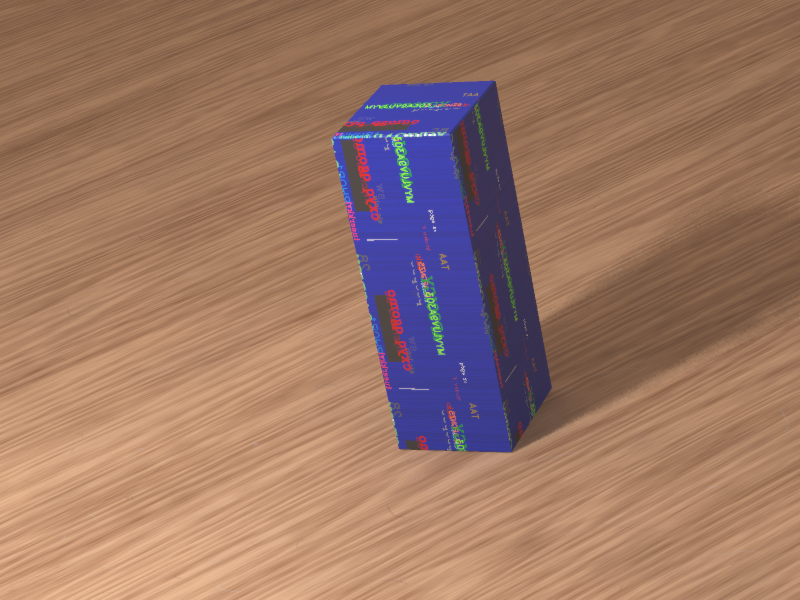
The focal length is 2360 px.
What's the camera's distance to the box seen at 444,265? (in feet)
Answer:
Around 4.1ft.
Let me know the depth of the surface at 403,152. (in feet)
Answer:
Around 4.0ft.
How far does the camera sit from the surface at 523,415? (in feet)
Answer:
Around 4.3ft.
